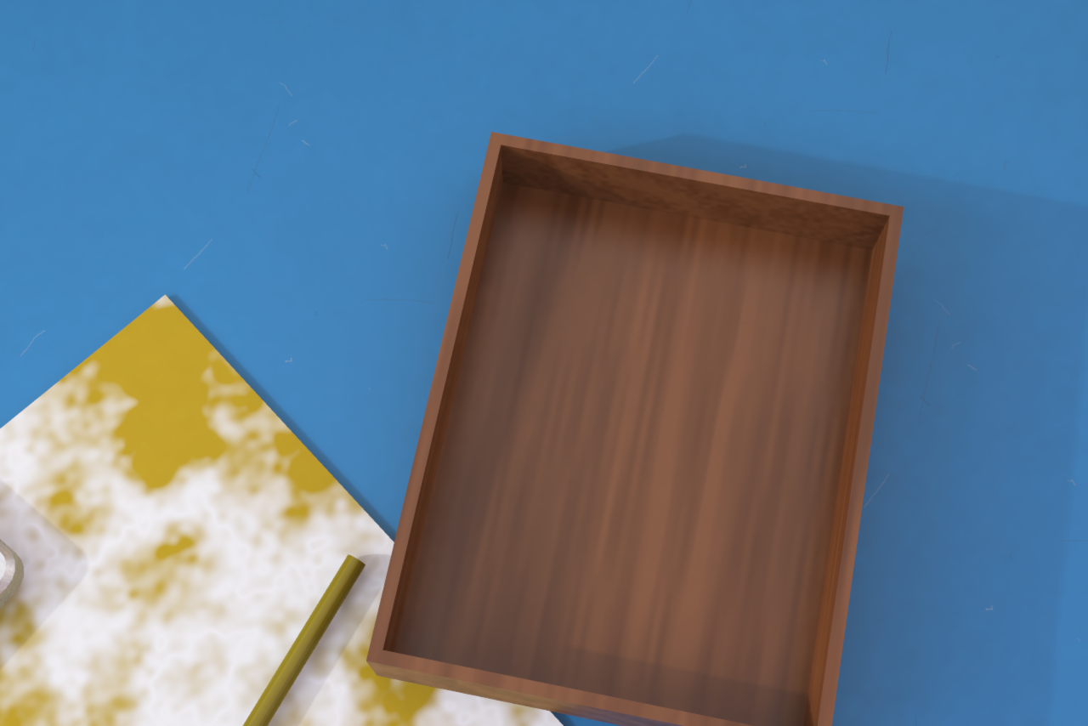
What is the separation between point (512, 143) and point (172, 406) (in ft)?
0.426

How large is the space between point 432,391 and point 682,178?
0.324 ft

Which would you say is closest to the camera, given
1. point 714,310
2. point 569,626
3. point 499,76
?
point 569,626

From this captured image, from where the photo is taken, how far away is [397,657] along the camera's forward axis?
1.379 ft

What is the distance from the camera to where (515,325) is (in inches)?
18.85

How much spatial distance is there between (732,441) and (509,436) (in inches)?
2.61

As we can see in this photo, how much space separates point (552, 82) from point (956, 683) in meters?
0.226

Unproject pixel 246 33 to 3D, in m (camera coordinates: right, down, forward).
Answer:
(-0.098, -0.109, 0.517)

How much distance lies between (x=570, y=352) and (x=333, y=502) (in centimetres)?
8.4

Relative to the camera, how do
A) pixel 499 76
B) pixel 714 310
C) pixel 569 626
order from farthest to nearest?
pixel 499 76, pixel 714 310, pixel 569 626

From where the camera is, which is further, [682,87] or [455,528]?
[682,87]

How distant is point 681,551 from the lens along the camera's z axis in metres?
0.456

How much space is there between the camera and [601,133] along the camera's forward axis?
1.659 feet

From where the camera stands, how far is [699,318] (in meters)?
0.480

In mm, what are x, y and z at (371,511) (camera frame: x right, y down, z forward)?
(-51, 44, 465)

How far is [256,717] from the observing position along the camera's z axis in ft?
1.436

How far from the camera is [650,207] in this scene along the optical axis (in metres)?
0.490

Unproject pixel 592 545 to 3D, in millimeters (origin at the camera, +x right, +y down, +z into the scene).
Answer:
(14, 53, 457)

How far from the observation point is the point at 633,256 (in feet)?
1.596

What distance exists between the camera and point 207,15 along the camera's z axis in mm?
520

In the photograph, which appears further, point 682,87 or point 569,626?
point 682,87

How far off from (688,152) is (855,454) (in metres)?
0.120
